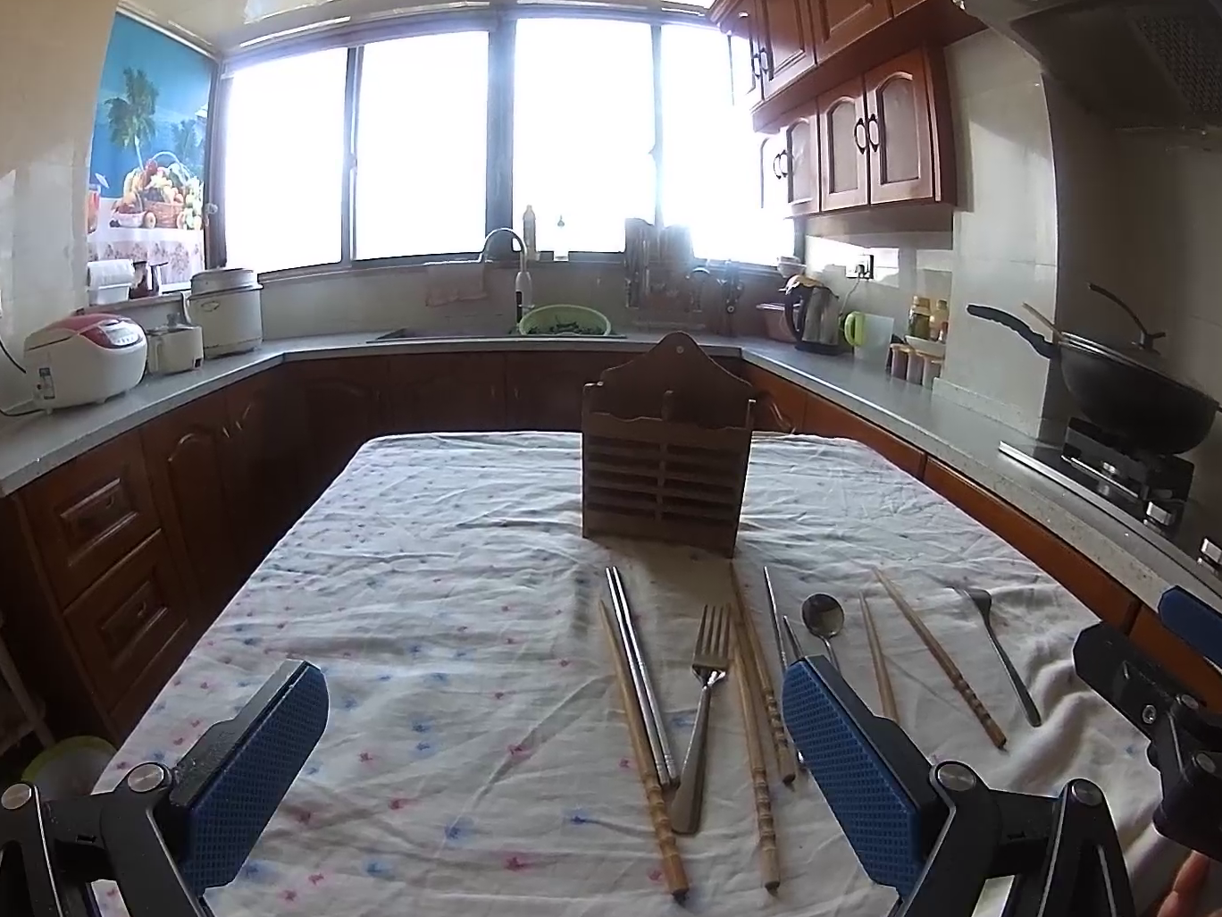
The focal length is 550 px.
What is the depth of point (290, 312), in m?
2.062
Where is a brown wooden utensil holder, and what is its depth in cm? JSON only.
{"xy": [669, 417], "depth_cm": 45.0}
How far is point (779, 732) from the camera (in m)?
0.271
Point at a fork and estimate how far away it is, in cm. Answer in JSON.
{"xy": [714, 635], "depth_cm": 36.6}
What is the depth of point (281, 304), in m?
2.052
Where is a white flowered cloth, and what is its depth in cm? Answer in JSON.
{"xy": [451, 898], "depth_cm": 18.7}
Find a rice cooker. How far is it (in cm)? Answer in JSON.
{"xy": [228, 293], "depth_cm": 150.5}
